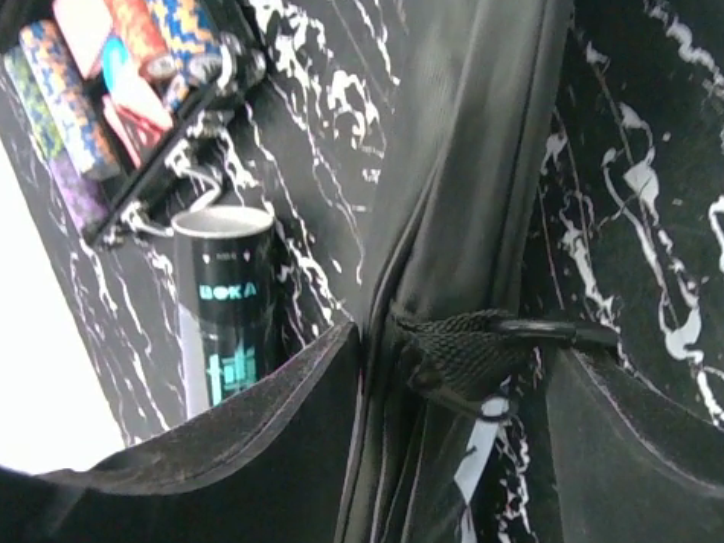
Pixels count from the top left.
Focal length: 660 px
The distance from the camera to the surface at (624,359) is 31.4 cm.
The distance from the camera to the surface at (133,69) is 48.6 cm.
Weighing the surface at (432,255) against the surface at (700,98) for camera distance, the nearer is the surface at (432,255).
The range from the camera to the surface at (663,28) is 26.2 cm.
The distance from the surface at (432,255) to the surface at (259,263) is 33.5 cm.
